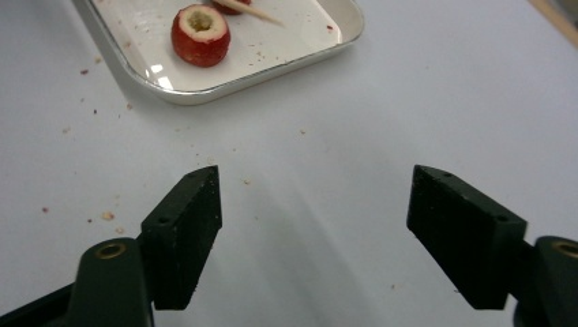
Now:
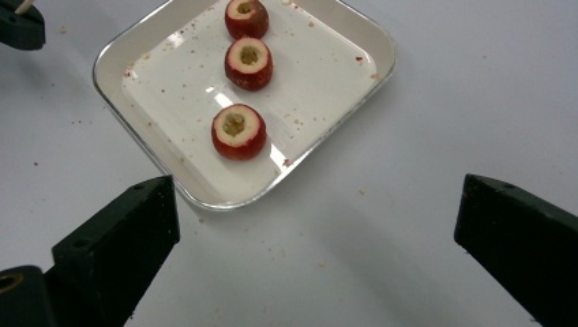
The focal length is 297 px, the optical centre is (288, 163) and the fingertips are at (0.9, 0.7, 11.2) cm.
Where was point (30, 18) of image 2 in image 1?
out of view
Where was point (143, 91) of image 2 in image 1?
out of view
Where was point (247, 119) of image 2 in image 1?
[215, 22]
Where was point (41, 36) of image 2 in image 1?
out of view
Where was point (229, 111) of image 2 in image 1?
[199, 9]
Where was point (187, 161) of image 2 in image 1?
[134, 47]
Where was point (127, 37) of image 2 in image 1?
out of view
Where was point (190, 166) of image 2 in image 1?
[136, 53]
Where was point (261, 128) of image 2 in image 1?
[226, 35]
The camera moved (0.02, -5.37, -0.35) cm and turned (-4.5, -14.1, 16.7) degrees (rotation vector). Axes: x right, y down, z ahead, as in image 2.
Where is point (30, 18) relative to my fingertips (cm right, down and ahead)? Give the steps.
In image 1: out of view, so can't triangulate
Depth by eye: about 17.2 cm
Right of the camera = (x - centre x) * depth / focal length = (30 - 288) * 17.2 / 297 = -14.9 cm
Down from the camera = (y - centre y) * depth / focal length = (18 - 163) * 17.2 / 297 = -8.4 cm
From the fingertips = (right, down, depth) - fingertips = (-14.9, -8.4, 17.2) - (0.9, 0.7, 11.2) = (-15.8, -9.1, 6.0) cm
Between the fingers? no
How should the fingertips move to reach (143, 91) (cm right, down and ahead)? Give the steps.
In image 1: out of view, so can't triangulate
Depth by eye: about 19.7 cm
Right of the camera = (x - centre x) * depth / focal length = (143 - 288) * 19.7 / 297 = -9.6 cm
Down from the camera = (y - centre y) * depth / focal length = (91 - 163) * 19.7 / 297 = -4.8 cm
From the fingertips = (right, down, depth) - fingertips = (-9.6, -4.8, 19.7) - (0.9, 0.7, 11.2) = (-10.5, -5.5, 8.5) cm
Between the fingers? no
